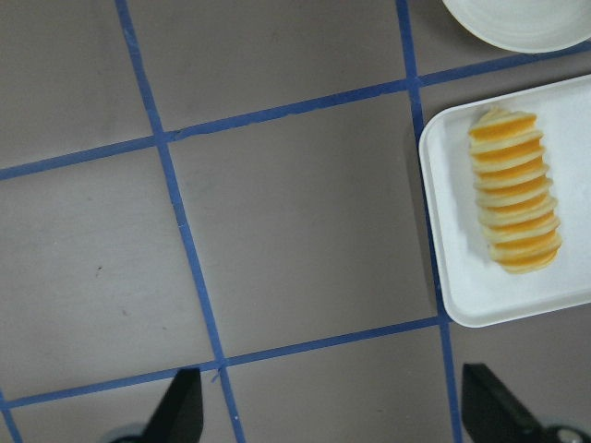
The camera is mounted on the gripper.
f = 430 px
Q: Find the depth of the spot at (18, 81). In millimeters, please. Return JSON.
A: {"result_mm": 383}
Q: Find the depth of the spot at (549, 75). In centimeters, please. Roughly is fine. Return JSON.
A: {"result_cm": 39}
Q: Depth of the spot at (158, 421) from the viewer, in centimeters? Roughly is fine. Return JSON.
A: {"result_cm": 11}
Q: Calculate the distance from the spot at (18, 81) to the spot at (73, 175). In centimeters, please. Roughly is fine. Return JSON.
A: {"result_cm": 9}
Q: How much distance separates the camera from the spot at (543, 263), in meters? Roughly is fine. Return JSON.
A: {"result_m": 0.39}
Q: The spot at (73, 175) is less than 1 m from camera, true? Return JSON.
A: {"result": true}
